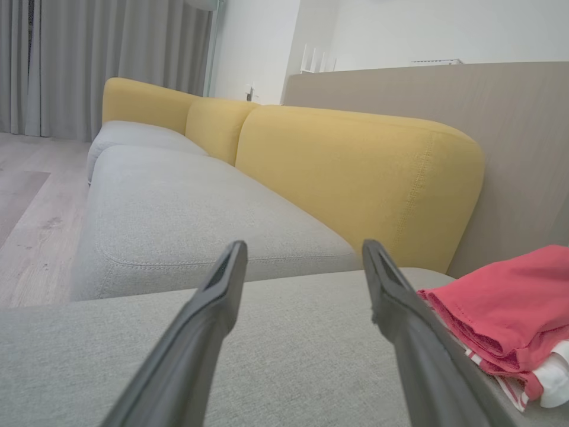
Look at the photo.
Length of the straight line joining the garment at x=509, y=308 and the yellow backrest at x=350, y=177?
55.8 cm

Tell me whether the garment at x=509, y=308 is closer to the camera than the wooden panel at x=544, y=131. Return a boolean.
True

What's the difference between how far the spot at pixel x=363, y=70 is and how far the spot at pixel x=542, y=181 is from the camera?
55.6 cm

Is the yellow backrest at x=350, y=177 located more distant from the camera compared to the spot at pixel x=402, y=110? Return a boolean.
False

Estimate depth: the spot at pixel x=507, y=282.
31.4 cm

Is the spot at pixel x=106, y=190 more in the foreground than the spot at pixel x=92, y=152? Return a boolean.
True

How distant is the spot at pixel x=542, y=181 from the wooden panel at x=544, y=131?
12.3 cm

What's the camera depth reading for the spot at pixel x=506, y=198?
73.2 cm

